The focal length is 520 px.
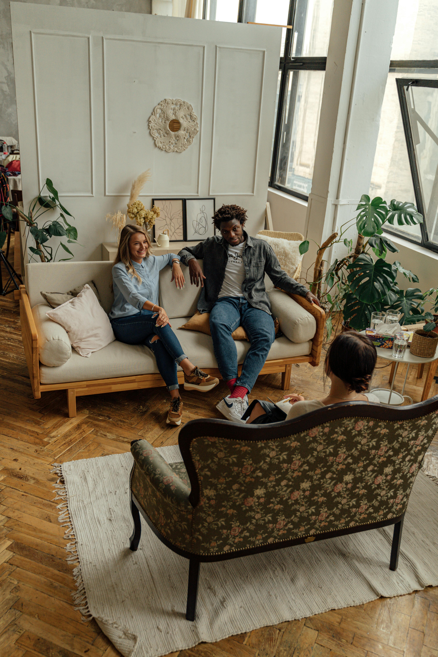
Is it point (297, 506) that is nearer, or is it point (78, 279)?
point (297, 506)

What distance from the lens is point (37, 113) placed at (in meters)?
4.44

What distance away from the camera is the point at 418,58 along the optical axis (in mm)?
4391

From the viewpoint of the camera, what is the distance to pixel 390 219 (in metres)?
4.02

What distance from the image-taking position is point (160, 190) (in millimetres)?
5090

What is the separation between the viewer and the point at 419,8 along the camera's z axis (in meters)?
4.35

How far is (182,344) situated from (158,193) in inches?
89.8

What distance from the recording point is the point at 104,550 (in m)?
2.26

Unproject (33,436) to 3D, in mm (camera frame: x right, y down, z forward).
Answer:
(-1055, 613, 2953)

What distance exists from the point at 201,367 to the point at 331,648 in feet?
5.78

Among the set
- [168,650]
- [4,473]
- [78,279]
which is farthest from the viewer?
[78,279]

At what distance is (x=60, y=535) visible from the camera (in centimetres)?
231

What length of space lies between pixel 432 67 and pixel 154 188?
2606mm

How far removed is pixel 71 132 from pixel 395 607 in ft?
14.1

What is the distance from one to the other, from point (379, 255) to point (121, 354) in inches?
85.0

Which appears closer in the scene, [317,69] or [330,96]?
[330,96]

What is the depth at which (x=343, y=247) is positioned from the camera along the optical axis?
16.7 ft

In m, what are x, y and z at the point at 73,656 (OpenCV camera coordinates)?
(-0.50, 1.13, 1.80)

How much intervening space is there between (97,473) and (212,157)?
3.50m

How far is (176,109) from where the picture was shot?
485cm

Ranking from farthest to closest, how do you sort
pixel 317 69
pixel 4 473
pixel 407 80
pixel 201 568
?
1. pixel 317 69
2. pixel 407 80
3. pixel 4 473
4. pixel 201 568

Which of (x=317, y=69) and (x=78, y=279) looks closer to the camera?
(x=78, y=279)

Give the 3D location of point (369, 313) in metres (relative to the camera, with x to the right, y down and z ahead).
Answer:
(1.09, -0.11, 3.77)
